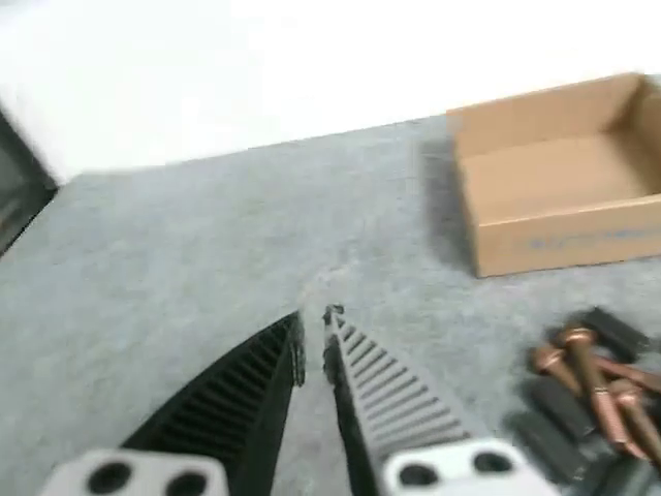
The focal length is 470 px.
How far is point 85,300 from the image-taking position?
0.440m

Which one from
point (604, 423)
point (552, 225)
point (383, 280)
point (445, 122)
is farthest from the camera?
point (445, 122)

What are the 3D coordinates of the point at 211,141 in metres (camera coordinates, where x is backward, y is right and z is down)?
(-0.552, -0.142, -0.125)

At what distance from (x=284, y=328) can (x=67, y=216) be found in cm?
54.1

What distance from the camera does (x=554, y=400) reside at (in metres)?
0.259

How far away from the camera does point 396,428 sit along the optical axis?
0.280ft

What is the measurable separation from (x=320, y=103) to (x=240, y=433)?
0.455 meters

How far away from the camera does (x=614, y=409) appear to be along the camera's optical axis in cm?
24.4

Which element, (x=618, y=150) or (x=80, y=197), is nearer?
(x=618, y=150)

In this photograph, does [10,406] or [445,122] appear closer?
[10,406]

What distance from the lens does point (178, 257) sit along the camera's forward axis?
0.446 m

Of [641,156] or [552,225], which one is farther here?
[641,156]

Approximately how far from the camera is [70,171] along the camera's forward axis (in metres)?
0.610

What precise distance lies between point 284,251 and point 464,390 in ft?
0.649

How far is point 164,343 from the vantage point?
37.3cm

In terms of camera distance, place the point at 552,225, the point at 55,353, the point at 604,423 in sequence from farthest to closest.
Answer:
the point at 55,353
the point at 552,225
the point at 604,423

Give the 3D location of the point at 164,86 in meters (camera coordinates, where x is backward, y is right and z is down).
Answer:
(-0.510, -0.181, -0.175)

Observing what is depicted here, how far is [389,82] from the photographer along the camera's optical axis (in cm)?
47.6

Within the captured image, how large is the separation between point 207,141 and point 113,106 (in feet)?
0.361

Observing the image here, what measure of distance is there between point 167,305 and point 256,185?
162 millimetres

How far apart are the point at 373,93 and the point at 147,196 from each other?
284 mm

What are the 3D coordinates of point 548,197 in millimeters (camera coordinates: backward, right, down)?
(-368, 171, -38)

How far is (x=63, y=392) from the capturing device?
1.198 ft
